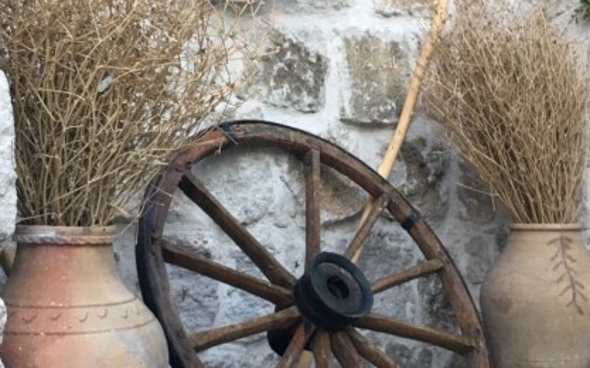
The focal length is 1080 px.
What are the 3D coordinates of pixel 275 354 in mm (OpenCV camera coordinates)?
(-44, 376, 2375)

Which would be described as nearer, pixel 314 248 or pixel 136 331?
pixel 136 331

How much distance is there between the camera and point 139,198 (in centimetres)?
201

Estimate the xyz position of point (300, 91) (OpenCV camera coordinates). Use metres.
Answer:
(0.01, -0.21, 2.46)

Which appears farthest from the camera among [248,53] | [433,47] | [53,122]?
[433,47]

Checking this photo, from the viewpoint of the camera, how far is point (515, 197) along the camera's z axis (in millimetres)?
2427

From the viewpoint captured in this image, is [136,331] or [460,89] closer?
[136,331]

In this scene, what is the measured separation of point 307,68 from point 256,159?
27 centimetres

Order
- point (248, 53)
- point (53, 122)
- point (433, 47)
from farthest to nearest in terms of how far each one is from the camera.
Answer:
point (433, 47) > point (248, 53) > point (53, 122)

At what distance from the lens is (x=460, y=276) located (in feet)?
7.91

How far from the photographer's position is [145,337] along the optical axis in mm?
1566

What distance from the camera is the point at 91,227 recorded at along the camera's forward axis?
1.59m

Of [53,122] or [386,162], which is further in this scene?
[386,162]

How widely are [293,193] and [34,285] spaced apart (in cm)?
96

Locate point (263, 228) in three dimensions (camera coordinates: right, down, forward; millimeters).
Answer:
(-69, 98, 2379)

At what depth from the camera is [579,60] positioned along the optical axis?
8.50 ft

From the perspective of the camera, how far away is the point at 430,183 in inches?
109

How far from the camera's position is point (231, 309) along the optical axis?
2302 millimetres

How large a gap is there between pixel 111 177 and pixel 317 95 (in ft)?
3.19

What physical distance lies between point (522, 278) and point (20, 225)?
3.96 ft

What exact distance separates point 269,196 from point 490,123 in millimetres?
520

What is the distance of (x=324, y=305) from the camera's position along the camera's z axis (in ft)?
6.55

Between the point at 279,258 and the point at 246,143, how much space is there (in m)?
0.32
